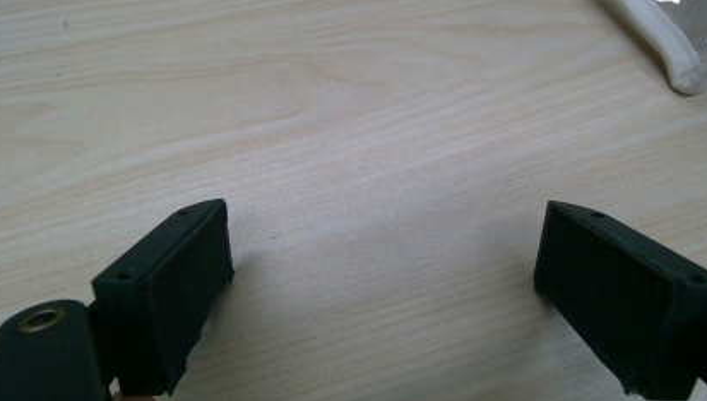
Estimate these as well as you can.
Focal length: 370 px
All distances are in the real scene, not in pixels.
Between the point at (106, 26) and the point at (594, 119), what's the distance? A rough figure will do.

0.20 metres

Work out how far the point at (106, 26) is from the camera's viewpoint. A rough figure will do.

0.15 metres

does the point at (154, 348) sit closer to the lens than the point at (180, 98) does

yes

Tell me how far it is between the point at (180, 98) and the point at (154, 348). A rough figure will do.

0.10 metres

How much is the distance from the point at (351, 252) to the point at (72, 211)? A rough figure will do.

0.09 metres

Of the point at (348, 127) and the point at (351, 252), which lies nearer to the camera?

the point at (351, 252)

